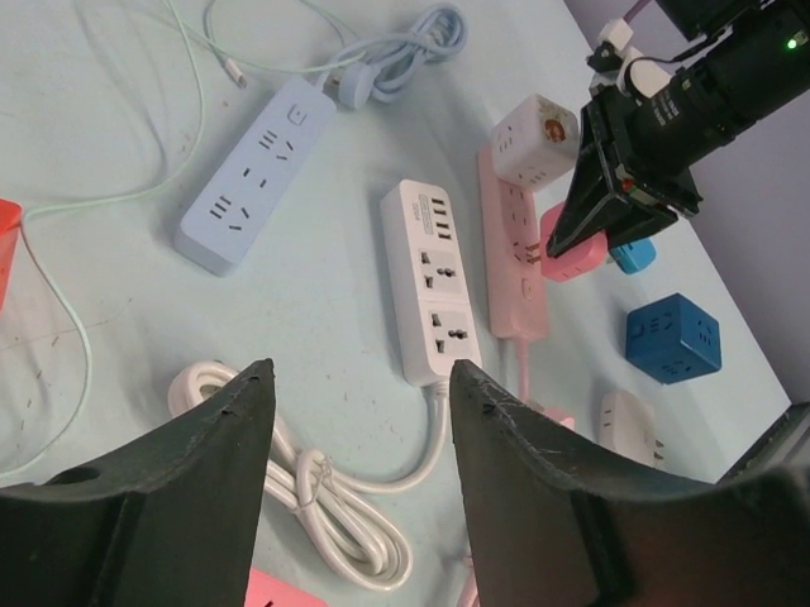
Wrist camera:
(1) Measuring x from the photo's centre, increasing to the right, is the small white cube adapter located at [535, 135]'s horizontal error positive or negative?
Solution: positive
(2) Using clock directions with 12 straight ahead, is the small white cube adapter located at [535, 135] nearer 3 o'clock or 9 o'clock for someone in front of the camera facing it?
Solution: 9 o'clock
